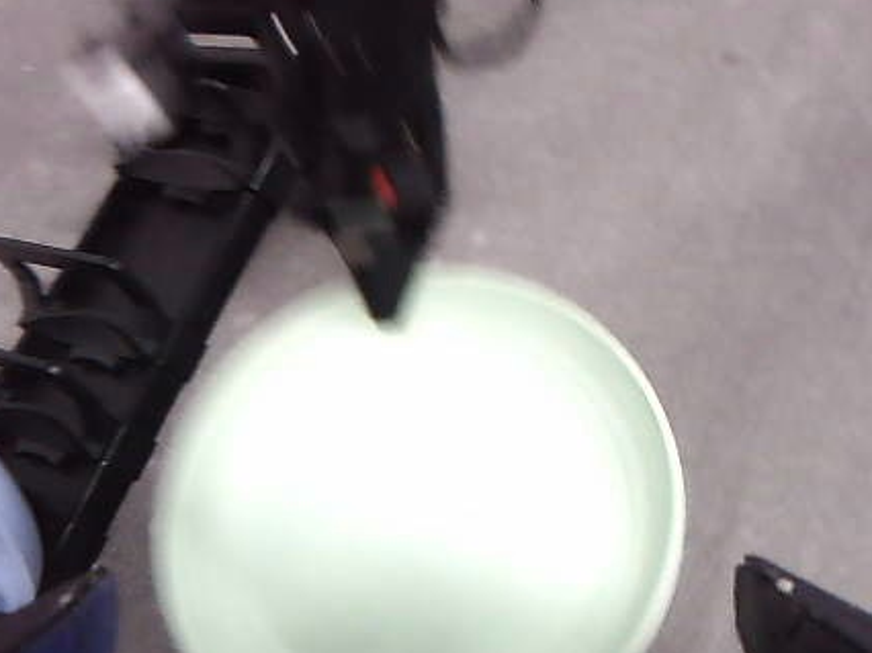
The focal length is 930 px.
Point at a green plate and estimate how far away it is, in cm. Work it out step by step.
Position in the image: (420, 516)
Opposite edges: (158, 586), (679, 469)
Size in pixels = √((679 − 158)² + (586 − 469)²) = 534 px
True size ≈ 18.6 cm
Depth = focal length × true size ÷ size in pixels = 930 × 18.6 ÷ 534 = 32.4 cm
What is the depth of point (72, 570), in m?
0.468
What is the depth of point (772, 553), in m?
0.364
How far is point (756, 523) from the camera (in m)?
0.371
